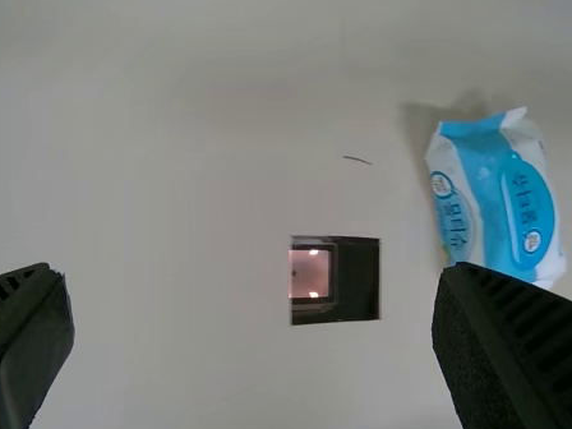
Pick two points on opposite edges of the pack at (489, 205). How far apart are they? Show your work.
Real size ≈ 8.1 cm
Edges: (436, 215), (551, 194)
Apparent size = sqrt((551 - 436)^2 + (215 - 194)^2) = 117 px
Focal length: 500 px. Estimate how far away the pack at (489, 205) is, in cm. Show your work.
Distance = focal length * real size / apparent size = 500 * 8.1 / 117 = 34.6 cm
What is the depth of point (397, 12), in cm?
38.1
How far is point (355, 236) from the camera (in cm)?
36.0
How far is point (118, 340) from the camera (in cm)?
29.7
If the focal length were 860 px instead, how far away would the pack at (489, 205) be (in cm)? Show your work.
Distance = focal length * real size / apparent size = 860 * 8.1 / 117 = 59.5 cm
